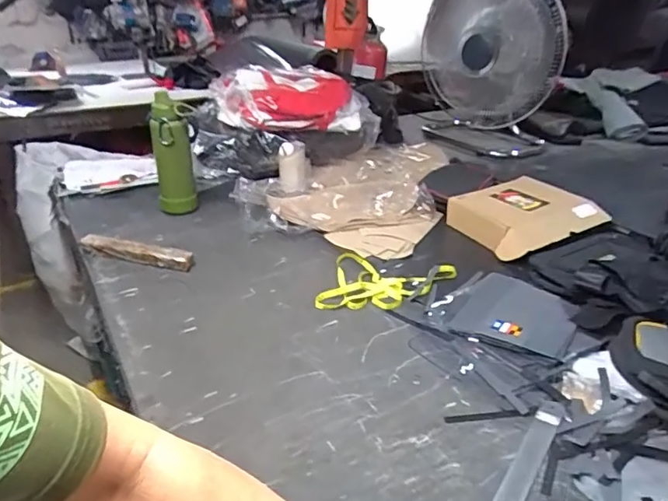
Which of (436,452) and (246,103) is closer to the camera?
(436,452)

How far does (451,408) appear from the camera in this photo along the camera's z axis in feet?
2.43

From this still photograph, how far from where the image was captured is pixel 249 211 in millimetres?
1261

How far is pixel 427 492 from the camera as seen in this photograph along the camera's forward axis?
24.10 inches

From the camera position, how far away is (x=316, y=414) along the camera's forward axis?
0.72 metres

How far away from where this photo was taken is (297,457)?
26.37 inches

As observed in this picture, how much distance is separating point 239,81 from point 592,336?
1430 mm

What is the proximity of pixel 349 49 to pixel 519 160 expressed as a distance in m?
1.23

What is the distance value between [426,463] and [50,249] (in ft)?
5.43

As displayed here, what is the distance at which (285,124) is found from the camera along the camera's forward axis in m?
1.73

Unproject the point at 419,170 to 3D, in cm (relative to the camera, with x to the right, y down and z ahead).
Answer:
(28.1, -26.2, 170.0)

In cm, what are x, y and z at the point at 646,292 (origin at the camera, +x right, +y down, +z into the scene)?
(56.5, 7.7, 93.3)

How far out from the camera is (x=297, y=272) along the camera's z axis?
3.621ft

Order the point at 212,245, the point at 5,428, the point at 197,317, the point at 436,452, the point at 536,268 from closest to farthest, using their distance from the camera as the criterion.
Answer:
1. the point at 5,428
2. the point at 436,452
3. the point at 197,317
4. the point at 536,268
5. the point at 212,245

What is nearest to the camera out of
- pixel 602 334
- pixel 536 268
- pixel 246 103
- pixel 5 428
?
pixel 5 428

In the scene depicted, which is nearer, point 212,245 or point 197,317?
point 197,317

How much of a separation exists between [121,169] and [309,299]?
1.02 metres

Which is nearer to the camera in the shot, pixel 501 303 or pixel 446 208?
pixel 501 303

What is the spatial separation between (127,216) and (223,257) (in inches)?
14.30

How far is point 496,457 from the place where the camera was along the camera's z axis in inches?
25.85

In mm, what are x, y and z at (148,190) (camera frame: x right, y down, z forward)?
(-538, -175, 1495)

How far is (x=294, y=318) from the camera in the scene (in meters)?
0.95

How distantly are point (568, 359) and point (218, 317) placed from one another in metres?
0.60
